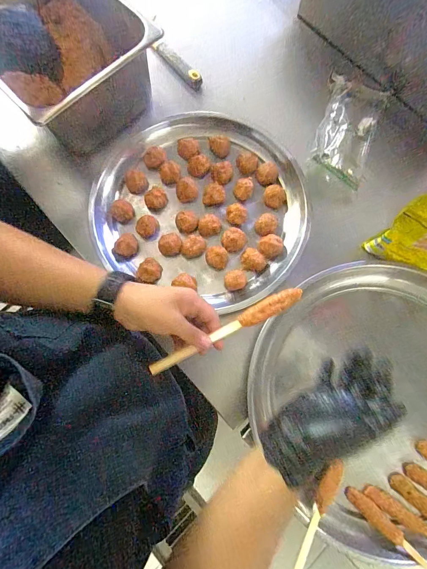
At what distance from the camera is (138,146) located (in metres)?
0.598

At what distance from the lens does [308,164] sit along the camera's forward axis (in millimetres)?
566

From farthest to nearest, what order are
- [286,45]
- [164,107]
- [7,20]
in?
[286,45] > [164,107] > [7,20]

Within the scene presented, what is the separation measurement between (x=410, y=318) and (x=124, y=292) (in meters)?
0.504

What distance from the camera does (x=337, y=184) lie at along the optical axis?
55.3 cm

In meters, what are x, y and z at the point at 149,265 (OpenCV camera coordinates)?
(-0.112, -0.033, 0.528)

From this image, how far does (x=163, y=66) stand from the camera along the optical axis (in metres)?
0.662

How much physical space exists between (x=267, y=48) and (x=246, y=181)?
0.465 meters

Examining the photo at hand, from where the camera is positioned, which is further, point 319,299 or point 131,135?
point 131,135

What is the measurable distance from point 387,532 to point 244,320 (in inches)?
15.32

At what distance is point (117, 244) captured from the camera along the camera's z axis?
0.539m

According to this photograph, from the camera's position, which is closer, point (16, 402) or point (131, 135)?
point (16, 402)

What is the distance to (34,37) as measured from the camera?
459 mm

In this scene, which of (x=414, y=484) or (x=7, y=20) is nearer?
(x=7, y=20)

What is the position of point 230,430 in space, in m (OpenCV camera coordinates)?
(0.028, 0.239, 0.492)

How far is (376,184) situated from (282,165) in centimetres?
33.5

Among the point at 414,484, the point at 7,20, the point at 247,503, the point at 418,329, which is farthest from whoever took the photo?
the point at 418,329

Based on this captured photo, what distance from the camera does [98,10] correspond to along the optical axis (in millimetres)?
579

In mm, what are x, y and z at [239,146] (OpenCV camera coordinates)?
(51, -273, 592)

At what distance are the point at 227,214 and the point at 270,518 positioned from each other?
449mm

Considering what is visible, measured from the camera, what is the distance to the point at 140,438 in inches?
13.28

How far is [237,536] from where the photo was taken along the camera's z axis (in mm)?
289

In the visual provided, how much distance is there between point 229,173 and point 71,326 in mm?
414
